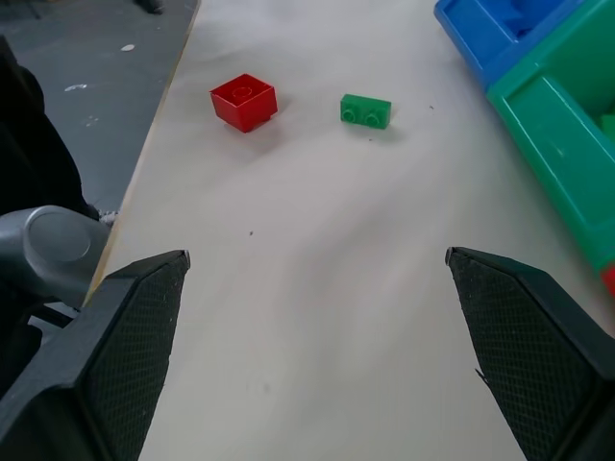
Width of the square green block seen at (370, 112) please. Measure in centimetres.
1.7
i need the depth for the square green block seen at (370, 112)
Measure in centimetres.
24.6
Figure out the length of the square green block seen at (370, 112). Measure in centimetres.
3.2
